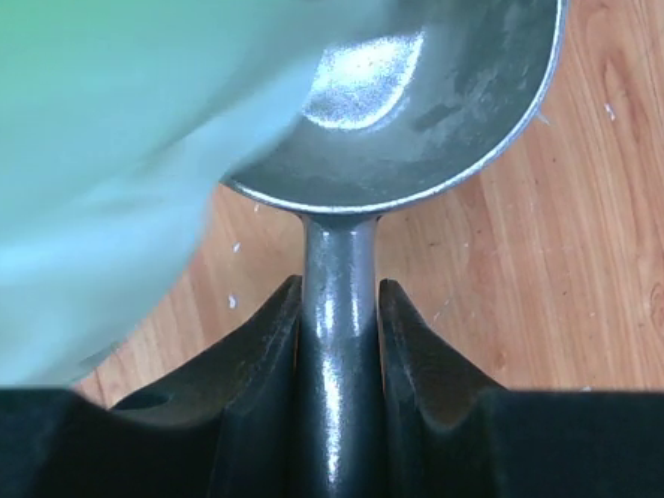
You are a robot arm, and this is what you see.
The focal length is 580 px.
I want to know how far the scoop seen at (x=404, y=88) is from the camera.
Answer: The scoop seen at (x=404, y=88) sits about 13.6 centimetres away.
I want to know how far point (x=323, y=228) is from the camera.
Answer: Point (x=323, y=228) sits about 11.3 centimetres away.
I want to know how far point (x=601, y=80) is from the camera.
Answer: Point (x=601, y=80) sits about 29.2 centimetres away.
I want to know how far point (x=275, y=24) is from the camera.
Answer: Point (x=275, y=24) sits about 13.1 centimetres away.
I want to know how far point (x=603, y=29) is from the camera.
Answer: Point (x=603, y=29) sits about 28.9 centimetres away.
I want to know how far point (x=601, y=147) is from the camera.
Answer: Point (x=601, y=147) sits about 29.6 centimetres away.
